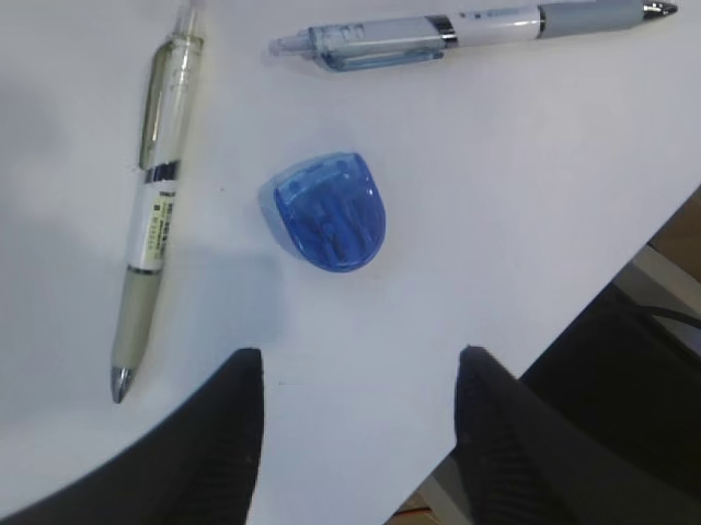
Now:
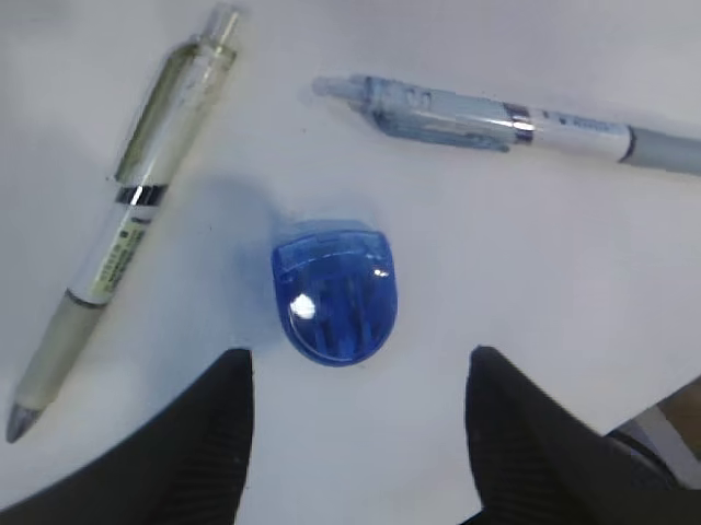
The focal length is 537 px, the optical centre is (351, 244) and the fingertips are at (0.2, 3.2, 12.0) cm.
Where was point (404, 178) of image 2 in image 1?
[364, 105]
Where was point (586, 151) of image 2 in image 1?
[506, 40]
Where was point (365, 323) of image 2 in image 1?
[363, 228]
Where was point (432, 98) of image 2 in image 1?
[364, 29]
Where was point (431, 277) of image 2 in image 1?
[411, 184]
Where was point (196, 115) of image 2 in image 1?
[185, 96]
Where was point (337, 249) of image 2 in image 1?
[324, 173]
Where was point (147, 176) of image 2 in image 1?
[162, 156]
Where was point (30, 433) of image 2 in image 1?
[130, 392]
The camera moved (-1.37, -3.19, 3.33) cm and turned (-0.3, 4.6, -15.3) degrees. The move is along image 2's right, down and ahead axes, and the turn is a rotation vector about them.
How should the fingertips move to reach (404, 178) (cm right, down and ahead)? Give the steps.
In image 1: (364, 105)
Lens distortion: small
Corrected for the turn = (364, 105) rotated by (0.3, -4.6, 15.3) degrees = (358, 105)
Disparity in y = 105 - 178 = -73 px
Pixels from centre = 105 - 244 = -139 px
Depth = (focal length * move down - pixels from centre * move ahead) / disparity = (537 * (-3.19) - (-139) * 3.33) / (-73) = (-1713.03 - (-462.87)) / (-73) = -1250.16 / (-73) = 17.1 cm
Right of the camera = (x - centre x) * depth / focal length = (404 - 351) * 17.1 / 537 = 1.7 cm
Down from the camera = (y - centre y) * depth / focal length = (178 - 244) * 17.1 / 537 = -2.1 cm
Offset = (right, down, depth) - fingertips = (1.7, -2.1, 17.1) - (0.2, 3.2, 12.0) = (1.5, -5.3, 5.1) cm
Between the fingers? no
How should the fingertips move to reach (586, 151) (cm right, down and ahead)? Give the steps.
In image 1: (506, 40)
Lens distortion: small
Corrected for the turn = (506, 40) rotated by (0.3, -4.6, 15.3) degrees = (508, 83)
Disparity in x = 508 - 586 = -78 px
Pixels from centre = 508 - 351 = 157 px
Depth = (focal length * move right - pixels from centre * move ahead) / disparity = (537 * (-1.37) - 157 * 3.33) / (-78) = (-735.69 - 522.81) / (-78) = -1258.5 / (-78) = 16.1 cm
Right of the camera = (x - centre x) * depth / focal length = (586 - 351) * 16.1 / 537 = 7.0 cm
Down from the camera = (y - centre y) * depth / focal length = (151 - 244) * 16.1 / 537 = -2.8 cm
Offset = (right, down, depth) - fingertips = (7.0, -2.8, 16.1) - (0.2, 3.2, 12.0) = (6.8, -6.0, 4.1) cm
Between the fingers? no
